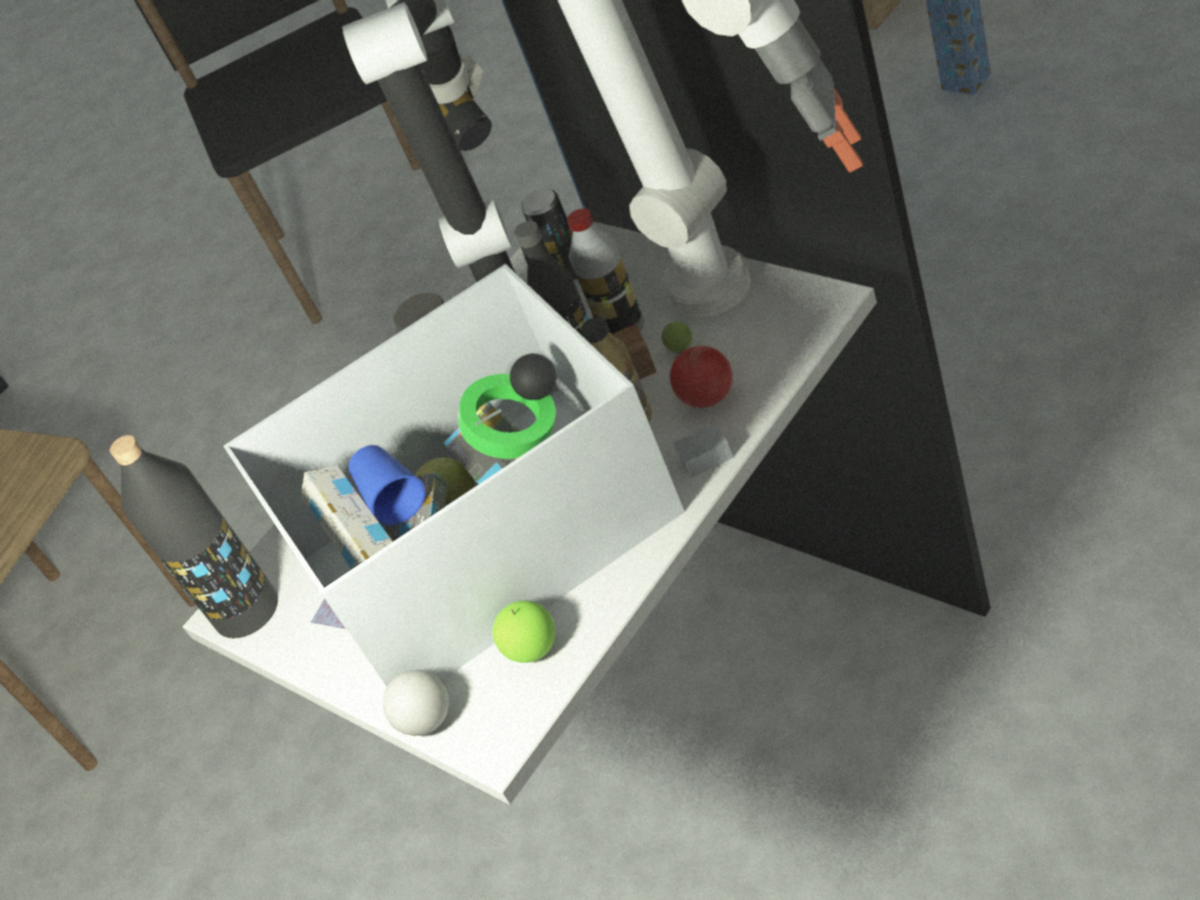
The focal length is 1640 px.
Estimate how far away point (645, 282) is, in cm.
222.9
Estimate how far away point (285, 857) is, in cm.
277.2
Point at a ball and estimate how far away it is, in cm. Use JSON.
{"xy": [415, 703], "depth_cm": 177.4}
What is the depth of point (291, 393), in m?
3.599
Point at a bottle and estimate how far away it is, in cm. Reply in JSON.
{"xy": [602, 274], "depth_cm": 207.9}
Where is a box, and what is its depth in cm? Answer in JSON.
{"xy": [343, 515], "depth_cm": 186.0}
